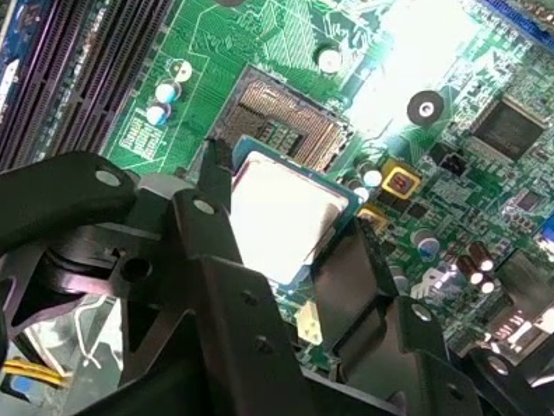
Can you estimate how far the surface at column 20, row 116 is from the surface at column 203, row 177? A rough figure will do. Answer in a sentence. It's about 0.08 metres.
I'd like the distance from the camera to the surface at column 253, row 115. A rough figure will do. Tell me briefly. Somewhere near 0.19 metres.
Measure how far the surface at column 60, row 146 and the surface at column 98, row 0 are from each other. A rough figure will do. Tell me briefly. approx 0.05 metres
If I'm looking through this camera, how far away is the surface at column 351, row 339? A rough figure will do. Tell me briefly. 0.13 metres.
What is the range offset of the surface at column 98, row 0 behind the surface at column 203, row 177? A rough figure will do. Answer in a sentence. It's 0.04 metres deeper.
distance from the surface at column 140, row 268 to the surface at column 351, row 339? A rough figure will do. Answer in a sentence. It comes to 0.05 metres.
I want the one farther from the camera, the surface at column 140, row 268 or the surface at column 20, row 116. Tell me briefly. Looks like the surface at column 20, row 116.
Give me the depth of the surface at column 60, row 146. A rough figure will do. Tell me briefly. Looks like 0.18 metres.
